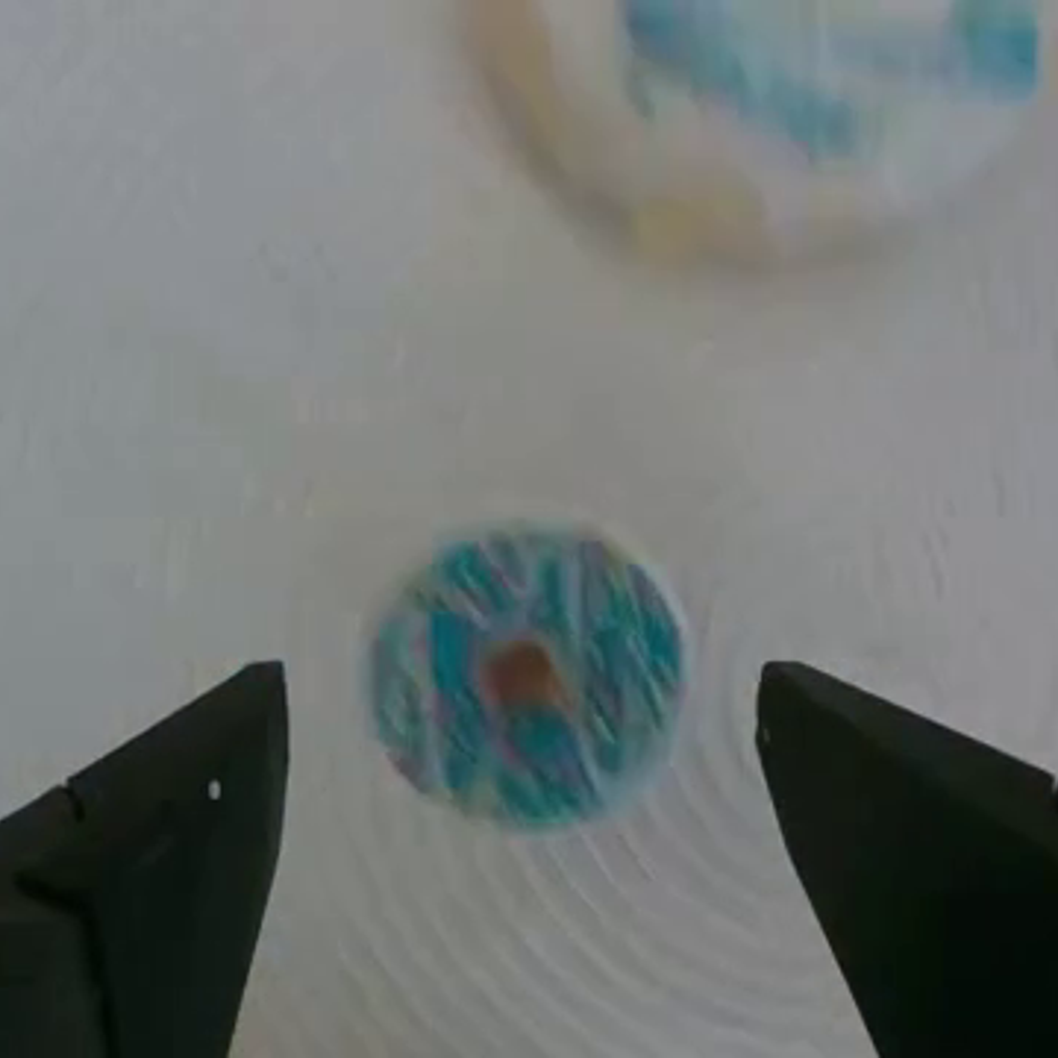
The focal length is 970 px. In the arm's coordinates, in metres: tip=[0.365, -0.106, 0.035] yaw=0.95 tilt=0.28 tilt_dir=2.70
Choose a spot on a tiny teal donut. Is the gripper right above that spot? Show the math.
Tiny teal donut: pixel (527, 674)
Going straight down, the gripper lands at: (518, 634)
Error right in the picture ≈ 0.002 m
Error up in the picture ≈ -0.006 m
Picture right, in the arm's axes = (cos(yaw), sin(yaw)) = (cos(0.95), sin(0.95)) = (0.582, 0.813)
Picture up, in the arm's axes = (-sin(yaw), cos(yaw)) = (-0.813, 0.582)
Move = error right · picture right + error up · picture up = 0.002 · (0.582, 0.813) + (-0.006) · (-0.813, 0.582) = (0.006, -0.002) m
New position = tip + move = (0.365, -0.106) + (0.006, -0.002) = (0.371, -0.108) m
Distance to move = √(0.006² + (-0.002)²) = 0.006 m
Lined up (within 0.02 m)? 0.006 < 0.02, so yes
